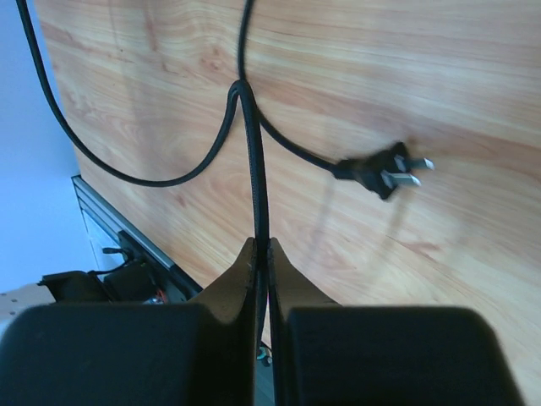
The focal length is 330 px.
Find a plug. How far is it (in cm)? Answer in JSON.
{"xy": [385, 169], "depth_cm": 15.4}
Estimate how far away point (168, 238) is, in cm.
43.5
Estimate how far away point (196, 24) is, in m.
0.246
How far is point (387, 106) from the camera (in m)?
0.168
